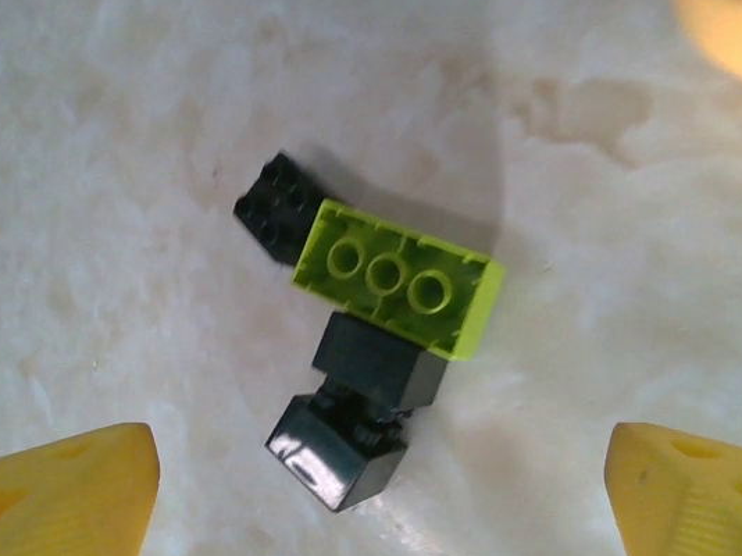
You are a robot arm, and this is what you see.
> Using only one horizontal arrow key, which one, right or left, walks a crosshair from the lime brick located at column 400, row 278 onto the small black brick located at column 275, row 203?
Left
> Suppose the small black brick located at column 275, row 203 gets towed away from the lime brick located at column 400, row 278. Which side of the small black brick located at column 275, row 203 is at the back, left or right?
Right
